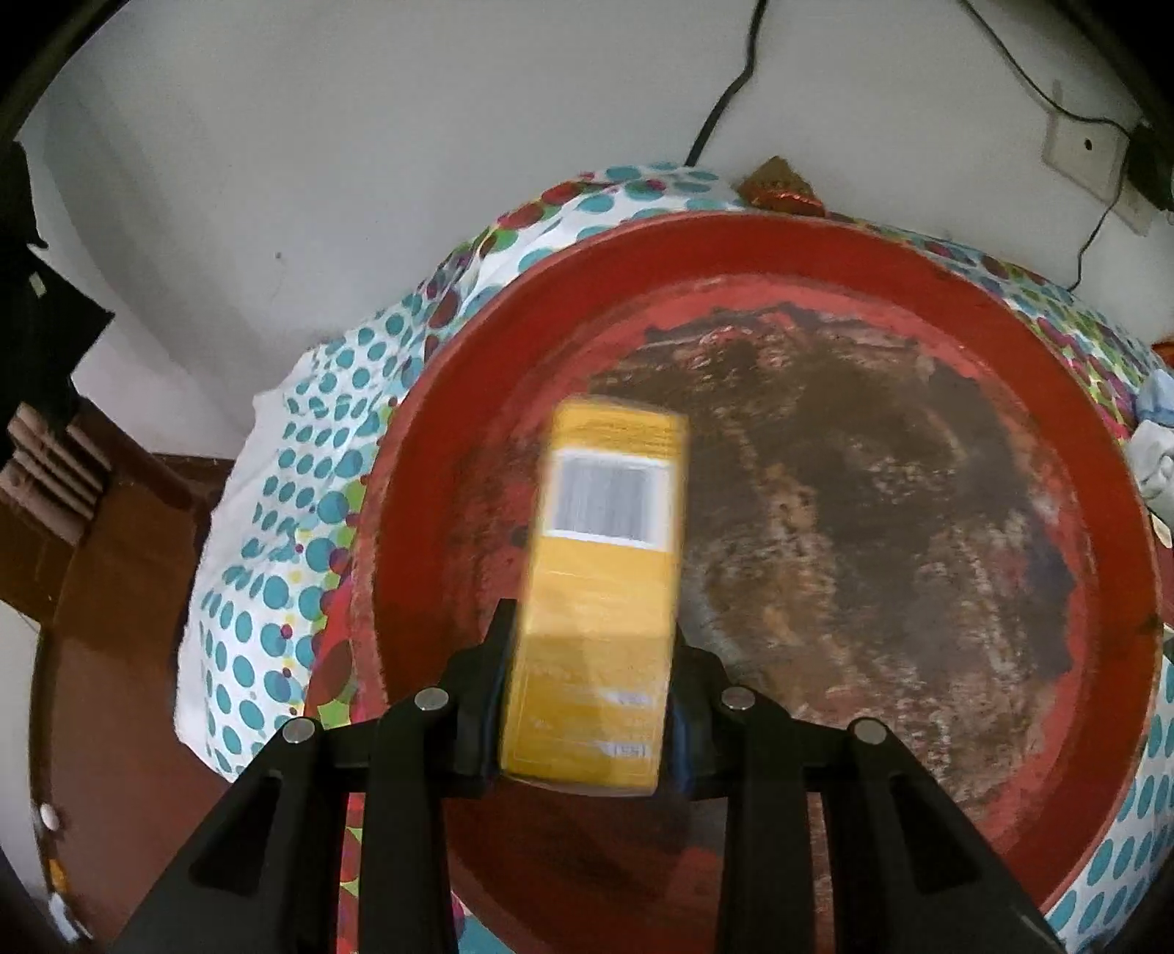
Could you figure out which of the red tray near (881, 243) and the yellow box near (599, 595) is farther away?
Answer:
the red tray
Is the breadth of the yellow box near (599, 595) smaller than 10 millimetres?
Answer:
no
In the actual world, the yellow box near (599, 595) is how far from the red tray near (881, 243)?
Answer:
237 millimetres
